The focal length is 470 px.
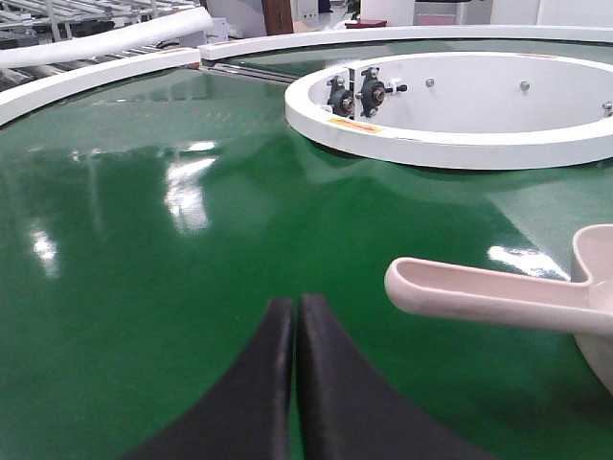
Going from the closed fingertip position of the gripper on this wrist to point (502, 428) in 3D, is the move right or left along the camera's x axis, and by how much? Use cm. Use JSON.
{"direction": "right", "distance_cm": 11.4}

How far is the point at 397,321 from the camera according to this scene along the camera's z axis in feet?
1.126

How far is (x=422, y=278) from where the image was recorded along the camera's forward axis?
24.4cm

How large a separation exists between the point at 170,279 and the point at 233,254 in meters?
0.061

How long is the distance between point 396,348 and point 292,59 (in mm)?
1140

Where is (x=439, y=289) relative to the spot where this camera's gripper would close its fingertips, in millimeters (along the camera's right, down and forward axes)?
(74, 11, 124)

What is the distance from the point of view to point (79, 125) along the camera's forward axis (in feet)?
2.716

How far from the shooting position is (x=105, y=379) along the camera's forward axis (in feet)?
1.007

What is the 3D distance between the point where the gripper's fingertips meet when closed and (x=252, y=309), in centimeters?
24.9

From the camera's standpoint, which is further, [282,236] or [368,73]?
[368,73]

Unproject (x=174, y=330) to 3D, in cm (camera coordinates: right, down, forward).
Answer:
(-8.7, 8.8, 34.6)

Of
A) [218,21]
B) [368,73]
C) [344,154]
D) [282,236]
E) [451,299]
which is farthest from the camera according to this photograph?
[218,21]

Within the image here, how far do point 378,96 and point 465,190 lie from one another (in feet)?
1.805

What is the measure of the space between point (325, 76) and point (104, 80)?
53.6 cm

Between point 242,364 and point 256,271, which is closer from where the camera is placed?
point 242,364

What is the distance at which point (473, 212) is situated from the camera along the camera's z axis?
0.480m

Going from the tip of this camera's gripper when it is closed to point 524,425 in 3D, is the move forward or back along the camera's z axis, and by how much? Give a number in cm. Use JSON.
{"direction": "forward", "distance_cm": 14.3}

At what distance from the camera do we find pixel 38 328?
0.353 meters

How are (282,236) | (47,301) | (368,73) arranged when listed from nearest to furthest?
(47,301)
(282,236)
(368,73)

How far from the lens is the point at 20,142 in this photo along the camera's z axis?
0.756 m

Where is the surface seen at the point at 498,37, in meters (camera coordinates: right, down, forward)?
(0.638, -0.540, 1.487)

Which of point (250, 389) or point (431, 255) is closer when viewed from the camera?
point (250, 389)

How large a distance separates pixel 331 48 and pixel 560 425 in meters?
1.394

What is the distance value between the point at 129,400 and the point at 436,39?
152.5 centimetres

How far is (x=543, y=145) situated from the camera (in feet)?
1.775

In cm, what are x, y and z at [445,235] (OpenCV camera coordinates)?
(14.2, 2.4, 44.4)

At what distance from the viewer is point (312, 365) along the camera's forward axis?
0.280ft
